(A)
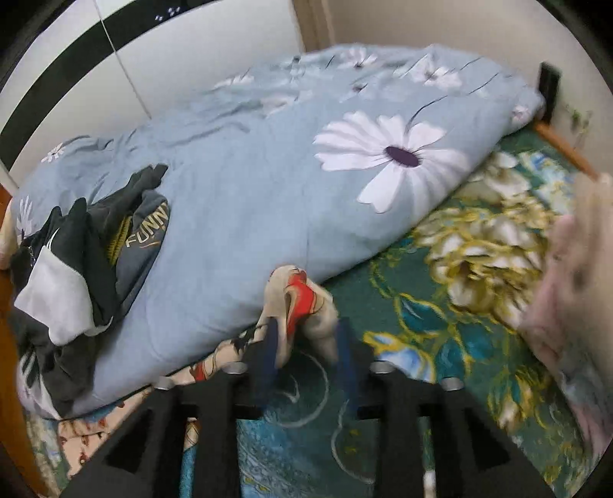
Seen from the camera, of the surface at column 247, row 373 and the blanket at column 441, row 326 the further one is the blanket at column 441, row 326.
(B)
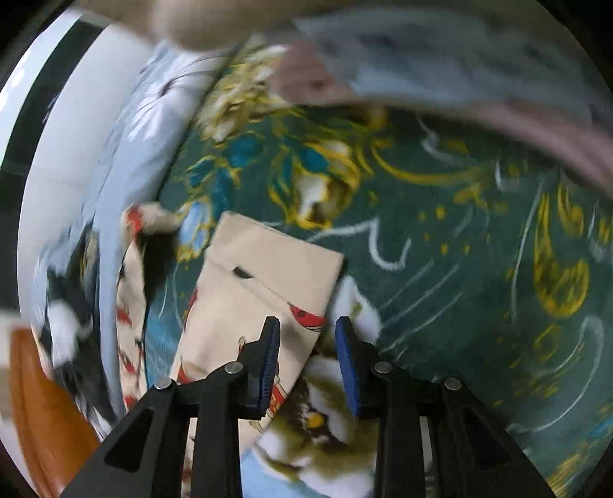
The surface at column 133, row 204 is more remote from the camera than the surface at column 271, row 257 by 117 millimetres.
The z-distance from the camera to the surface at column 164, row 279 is 211 millimetres.
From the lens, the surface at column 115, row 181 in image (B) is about 252 millimetres away.
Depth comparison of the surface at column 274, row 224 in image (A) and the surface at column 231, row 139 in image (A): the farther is the surface at column 231, row 139 in image (A).
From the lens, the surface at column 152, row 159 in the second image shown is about 247 millimetres away.
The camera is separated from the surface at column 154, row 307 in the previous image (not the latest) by 240 millimetres.
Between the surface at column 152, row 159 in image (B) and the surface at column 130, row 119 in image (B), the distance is 145 millimetres.
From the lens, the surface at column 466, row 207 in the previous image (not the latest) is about 258 millimetres away.
